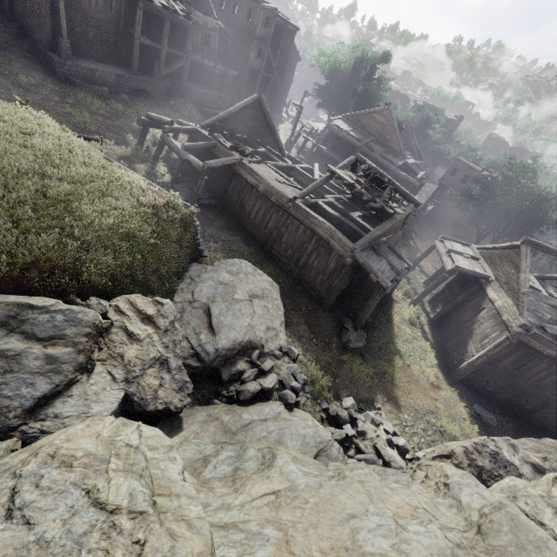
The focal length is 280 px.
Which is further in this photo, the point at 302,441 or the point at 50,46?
the point at 50,46

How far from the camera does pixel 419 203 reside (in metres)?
15.8

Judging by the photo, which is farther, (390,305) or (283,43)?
(283,43)

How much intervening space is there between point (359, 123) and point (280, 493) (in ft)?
111

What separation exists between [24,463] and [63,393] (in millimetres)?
2405

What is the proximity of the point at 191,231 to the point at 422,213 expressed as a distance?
4003 centimetres

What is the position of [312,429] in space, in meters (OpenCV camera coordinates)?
(1.06, 4.68, 8.62)

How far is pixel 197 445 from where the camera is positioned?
7.15m

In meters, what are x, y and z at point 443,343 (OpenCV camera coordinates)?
(10.85, 4.27, 18.33)

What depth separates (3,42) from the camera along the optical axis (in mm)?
18875

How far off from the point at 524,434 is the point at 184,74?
3706 centimetres

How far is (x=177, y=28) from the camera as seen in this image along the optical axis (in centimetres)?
2511

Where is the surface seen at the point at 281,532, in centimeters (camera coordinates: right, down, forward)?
(5, 452, 496)

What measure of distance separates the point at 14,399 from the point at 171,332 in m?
3.51

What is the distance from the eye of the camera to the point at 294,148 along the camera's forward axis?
35.4 m

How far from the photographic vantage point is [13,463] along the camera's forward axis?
4.52 meters

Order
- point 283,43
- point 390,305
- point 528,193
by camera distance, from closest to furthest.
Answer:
point 390,305 → point 528,193 → point 283,43

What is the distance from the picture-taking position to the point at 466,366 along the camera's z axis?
50.8ft

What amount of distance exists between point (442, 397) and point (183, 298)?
14.1 m

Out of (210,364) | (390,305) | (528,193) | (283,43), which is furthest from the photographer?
(283,43)

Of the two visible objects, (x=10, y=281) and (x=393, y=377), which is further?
(x=393, y=377)

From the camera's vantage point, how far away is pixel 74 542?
347cm

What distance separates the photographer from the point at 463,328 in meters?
17.3
